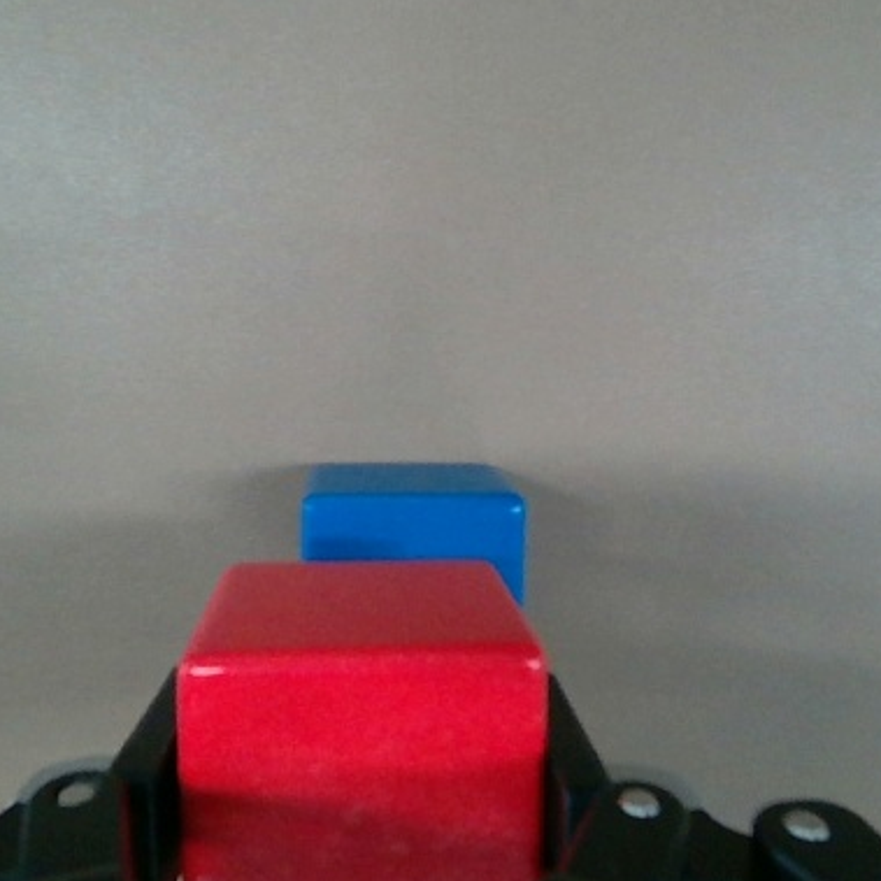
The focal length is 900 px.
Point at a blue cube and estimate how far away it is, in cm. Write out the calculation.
Position in the image: (368, 510)
Edge pixels: (307, 494), (523, 538)
Size in pixels = √((523 − 307)² + (538 − 494)²) = 220 px
Physical size ≈ 4.9 cm
Depth = focal length × physical size ÷ size in pixels = 900 × 4.9 ÷ 220 = 20.0 cm
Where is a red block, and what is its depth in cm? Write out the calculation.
Position in the image: (363, 700)
Edge pixels: (180, 753), (542, 753)
Size in pixels = 542 − 180 = 362 px
Physical size ≈ 5.0 cm
Depth = focal length × physical size ÷ size in pixels = 900 × 5.0 ÷ 362 = 12.4 cm
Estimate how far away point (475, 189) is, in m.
0.24
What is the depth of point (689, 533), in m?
0.25
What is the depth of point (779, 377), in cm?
25.1
